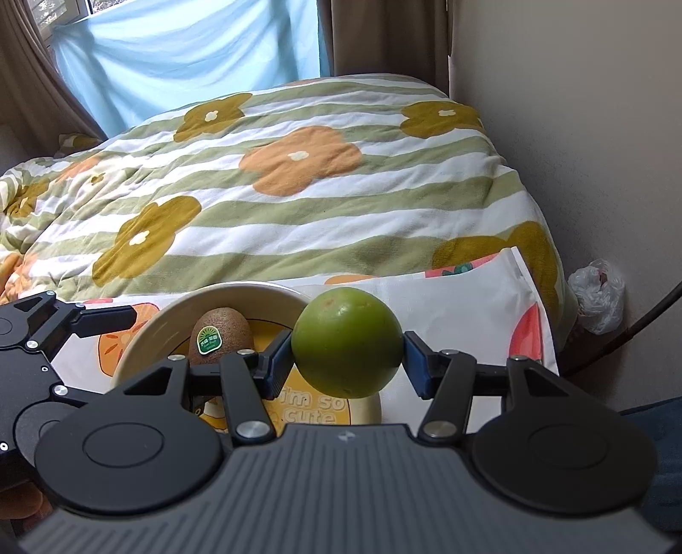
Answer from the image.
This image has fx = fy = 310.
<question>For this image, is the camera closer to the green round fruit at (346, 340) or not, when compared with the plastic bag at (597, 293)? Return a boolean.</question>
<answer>true</answer>
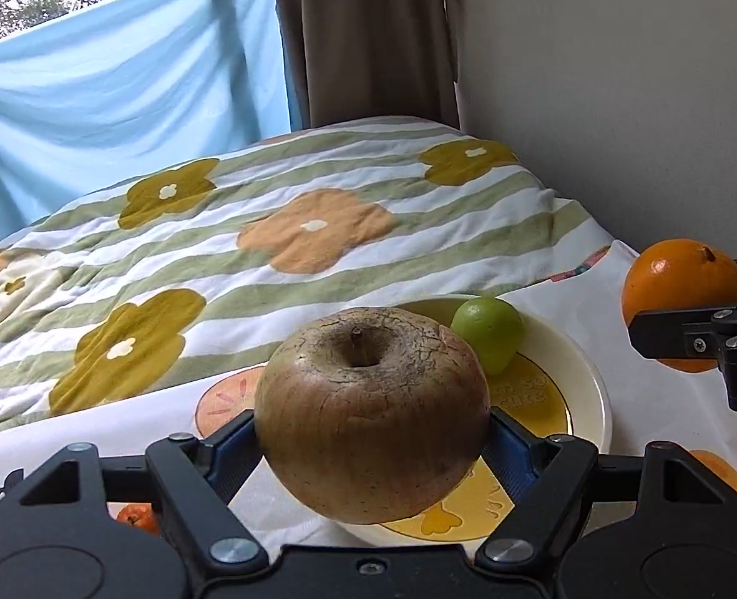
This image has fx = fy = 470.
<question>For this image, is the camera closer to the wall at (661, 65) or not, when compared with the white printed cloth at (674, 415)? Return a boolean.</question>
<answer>false</answer>
